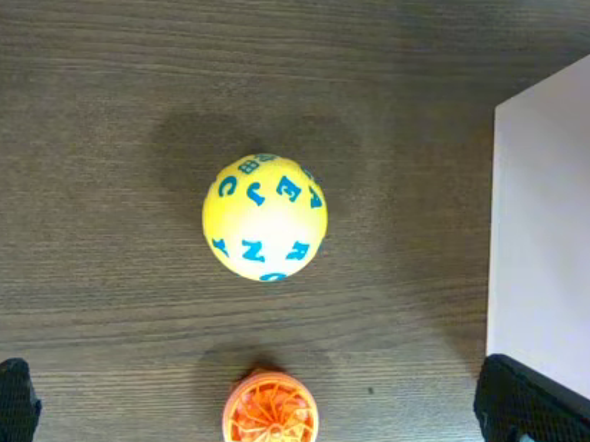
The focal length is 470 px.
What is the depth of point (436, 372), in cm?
28.7
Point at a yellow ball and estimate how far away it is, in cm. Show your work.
Pixel: (264, 209)
Opposite edges: (265, 155), (265, 281)
Size in pixels = 281 - 155 = 126 px
Real size ≈ 6.3 cm
Distance from the camera = focal length * real size / size in pixels = 470 * 6.3 / 126 = 23.5 cm
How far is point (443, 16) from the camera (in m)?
0.316
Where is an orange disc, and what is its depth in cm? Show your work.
Pixel: (269, 422)
Opposite edges: (222, 422), (318, 422)
Size in pixels = 318 - 222 = 96 px
Real size ≈ 5.2 cm
Distance from the camera = focal length * real size / size in pixels = 470 * 5.2 / 96 = 25.5 cm
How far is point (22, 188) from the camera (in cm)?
27.1
